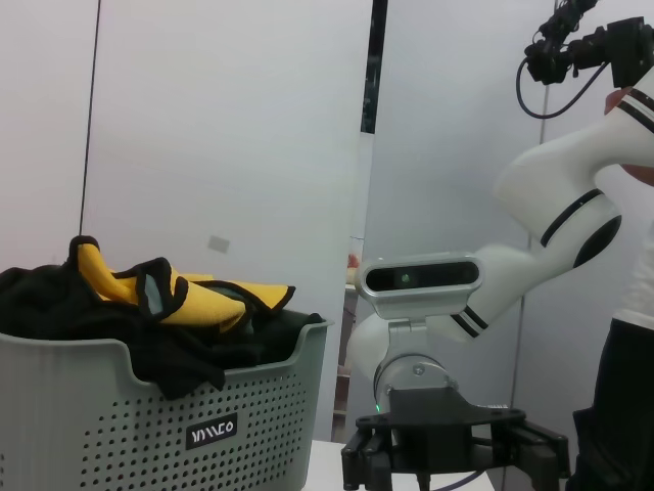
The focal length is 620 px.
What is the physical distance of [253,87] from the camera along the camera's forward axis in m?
0.830

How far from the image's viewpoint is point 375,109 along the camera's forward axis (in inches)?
41.50

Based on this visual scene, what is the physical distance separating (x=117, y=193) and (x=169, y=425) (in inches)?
14.99

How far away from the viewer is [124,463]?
47.0cm

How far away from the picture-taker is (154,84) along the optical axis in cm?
78.5

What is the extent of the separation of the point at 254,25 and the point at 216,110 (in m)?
0.124

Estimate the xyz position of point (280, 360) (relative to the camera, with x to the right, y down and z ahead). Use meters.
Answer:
(-0.038, 0.108, 0.599)

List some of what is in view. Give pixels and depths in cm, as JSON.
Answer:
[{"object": "mustard-yellow towel", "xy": [208, 300], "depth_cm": 54.2}, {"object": "storage box", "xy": [153, 409], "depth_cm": 47.9}]

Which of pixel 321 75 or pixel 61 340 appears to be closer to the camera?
pixel 61 340

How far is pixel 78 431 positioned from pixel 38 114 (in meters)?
0.362

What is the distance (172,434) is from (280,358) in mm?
136

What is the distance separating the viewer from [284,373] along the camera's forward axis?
0.586 m

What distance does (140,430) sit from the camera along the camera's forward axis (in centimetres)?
47.5

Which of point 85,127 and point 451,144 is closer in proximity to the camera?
point 85,127

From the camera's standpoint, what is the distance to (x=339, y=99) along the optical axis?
2.847 feet

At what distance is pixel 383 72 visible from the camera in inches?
41.22

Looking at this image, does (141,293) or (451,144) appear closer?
(141,293)

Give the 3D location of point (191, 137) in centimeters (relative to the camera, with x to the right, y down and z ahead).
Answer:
(-16.7, -14.4, 81.0)
